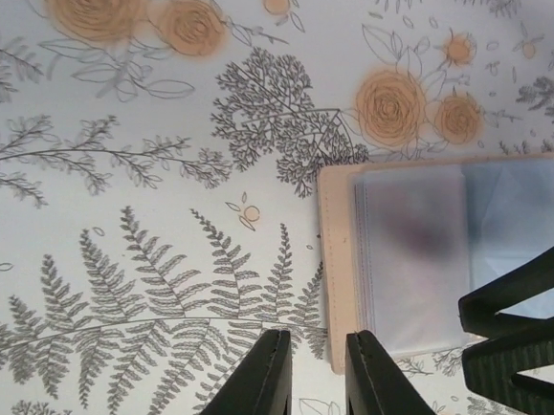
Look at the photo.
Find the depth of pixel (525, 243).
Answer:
8.9 inches
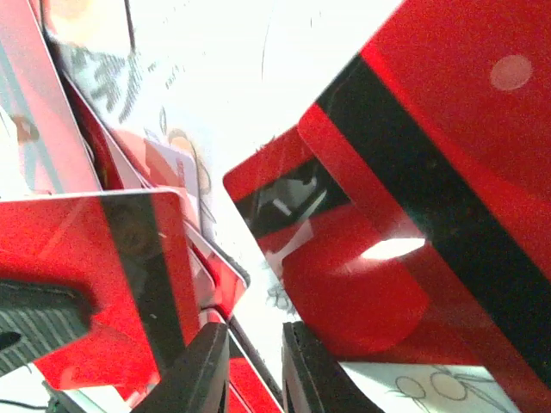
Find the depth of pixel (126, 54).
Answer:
3.6 inches
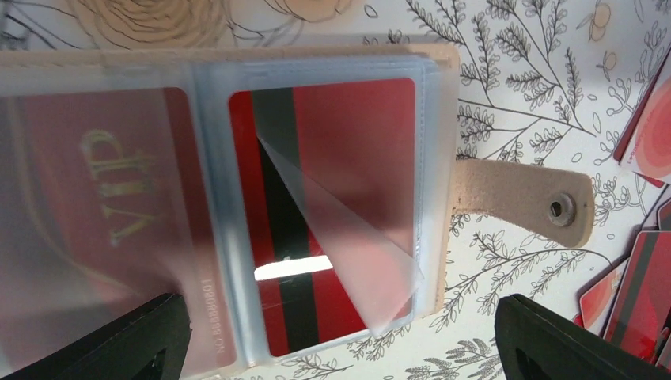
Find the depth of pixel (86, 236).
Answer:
3.3 inches
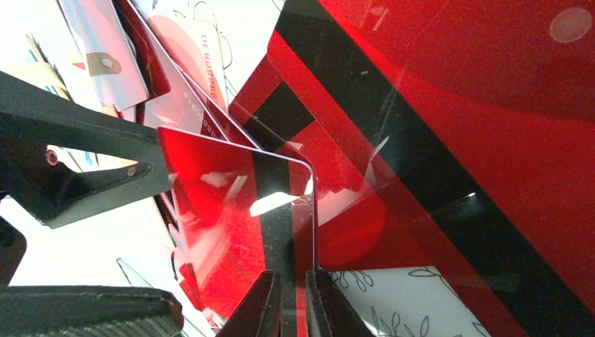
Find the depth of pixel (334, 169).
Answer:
2.7 inches
